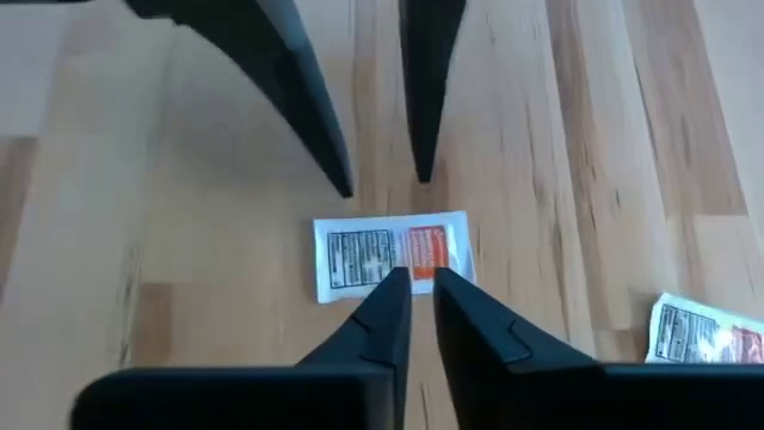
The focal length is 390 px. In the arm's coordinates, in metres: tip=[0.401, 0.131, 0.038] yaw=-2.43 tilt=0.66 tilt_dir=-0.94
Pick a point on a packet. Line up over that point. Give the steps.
Packet: pixel (420, 243)
Spot straight below the gripper: (408, 297)
Gap right in the picture ≈ 0.005 m
Gap up in the picture ≈ 0.022 m
Picture right, in the arm's axes = (cos(yaw), sin(yaw)) = (cos(-2.43), sin(-2.43)) = (-0.757, -0.653)
Picture up, in the arm's axes = (-sin(yaw), cos(yaw)) = (0.653, -0.757)
Move = gap right × picture right + gap up × picture up = 0.005 × (-0.757, -0.653) + 0.022 × (0.653, -0.757) = (0.011, -0.020) m
New position = tip + move = (0.401, 0.131) + (0.011, -0.020) = (0.412, 0.111) m
Distance to move = √(0.011² + (-0.020)²) = 0.023 m
Lined up to begin with (within 0.02 m)? 0.023 ≥ 0.02, so no
